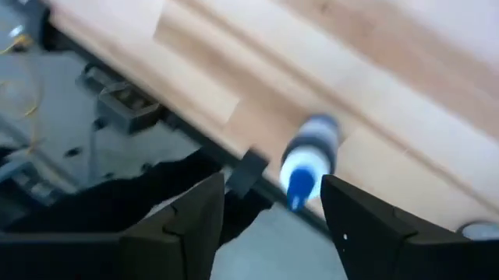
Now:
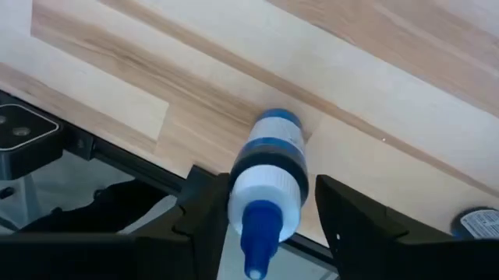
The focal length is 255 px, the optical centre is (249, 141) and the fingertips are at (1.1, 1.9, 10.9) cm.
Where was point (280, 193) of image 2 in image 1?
[316, 171]
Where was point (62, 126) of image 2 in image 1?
[159, 105]
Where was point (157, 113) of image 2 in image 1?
[229, 105]
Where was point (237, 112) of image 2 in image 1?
[291, 112]
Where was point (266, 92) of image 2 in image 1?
[316, 101]
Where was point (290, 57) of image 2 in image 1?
[339, 76]
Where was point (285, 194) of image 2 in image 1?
[319, 172]
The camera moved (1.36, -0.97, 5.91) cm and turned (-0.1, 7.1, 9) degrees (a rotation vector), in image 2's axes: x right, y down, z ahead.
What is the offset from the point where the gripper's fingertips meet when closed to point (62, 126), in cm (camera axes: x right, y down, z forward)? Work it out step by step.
Same point in image 1: (159, 105)
Lens distortion: small
Without the rotation = (159, 105) rotated by (0.1, -7.1, -9) degrees = (117, 120)
Shift in x = 117 - 62 = 55 px
Pixels from centre = 117 - 249 = -132 px
Depth = (focal length × move right - pixels from centre × move ahead) / shift = (255 × 1.36 - (-132) × 5.91) / 55 = (346.8 - (-780.12)) / 55 = 1126.92 / 55 = 20.5 cm
Right of the camera ≈ -15.3 cm
Down from the camera ≈ -1.2 cm
Offset = (right, down, depth) - fingertips = (-15.3, -1.2, 20.5) - (1.1, 1.9, 10.9) = (-16.4, -3.1, 9.6) cm
Between the fingers? no
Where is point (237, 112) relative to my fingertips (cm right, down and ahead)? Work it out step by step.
Same point in image 1: (291, 112)
Lens distortion: small
Without the rotation = (291, 112) rotated by (0.1, -7.1, -9) degrees = (254, 108)
Shift in x = 254 - 237 = 17 px
Pixels from centre = 254 - 249 = 5 px
Depth = (focal length × move right - pixels from centre × move ahead) / shift = (255 × 1.36 - 5 × 5.91) / 17 = (346.8 - 29.55) / 17 = 317.25 / 17 = 18.7 cm
Right of the camera = (x - centre x) × depth / focal length = (237 - 249) × 18.7 / 255 = -0.9 cm
Down from the camera = (y - centre y) × depth / focal length = (112 - 141) × 18.7 / 255 = -2.1 cm
Offset = (right, down, depth) - fingertips = (-0.9, -2.1, 18.7) - (1.1, 1.9, 10.9) = (-2.0, -4.0, 7.8) cm
Between the fingers? no
